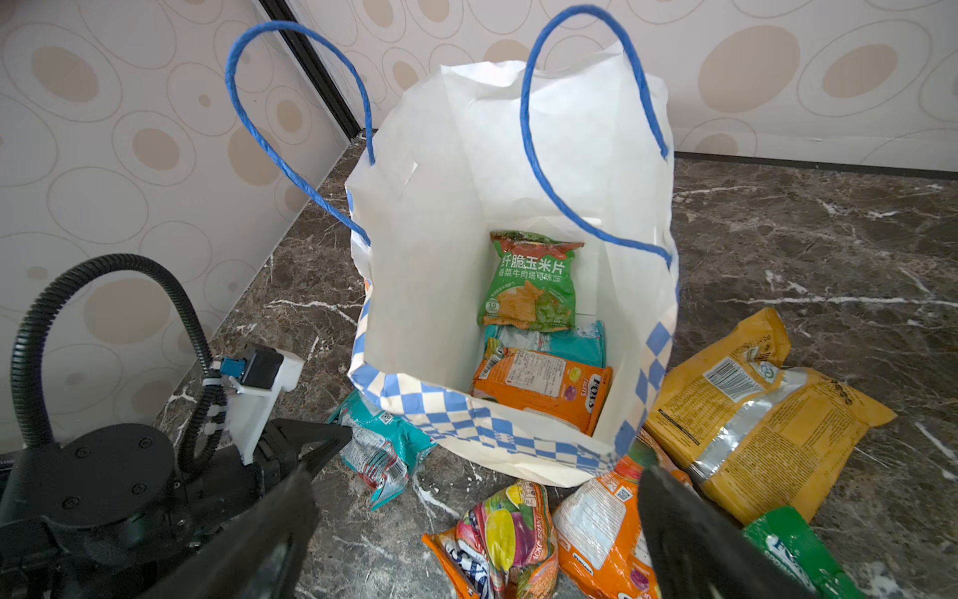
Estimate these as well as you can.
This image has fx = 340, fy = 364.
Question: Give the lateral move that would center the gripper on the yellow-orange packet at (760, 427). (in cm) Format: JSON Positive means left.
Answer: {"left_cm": -26.6}

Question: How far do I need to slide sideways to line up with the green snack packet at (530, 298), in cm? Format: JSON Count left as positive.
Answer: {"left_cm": -6.8}

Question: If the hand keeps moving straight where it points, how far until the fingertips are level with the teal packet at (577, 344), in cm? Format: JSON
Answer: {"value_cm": 28.1}

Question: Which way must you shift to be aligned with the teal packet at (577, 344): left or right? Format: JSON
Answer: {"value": "right"}

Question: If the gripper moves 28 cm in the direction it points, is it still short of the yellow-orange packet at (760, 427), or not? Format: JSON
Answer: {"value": false}

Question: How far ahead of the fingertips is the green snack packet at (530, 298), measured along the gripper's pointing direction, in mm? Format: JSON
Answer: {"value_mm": 337}

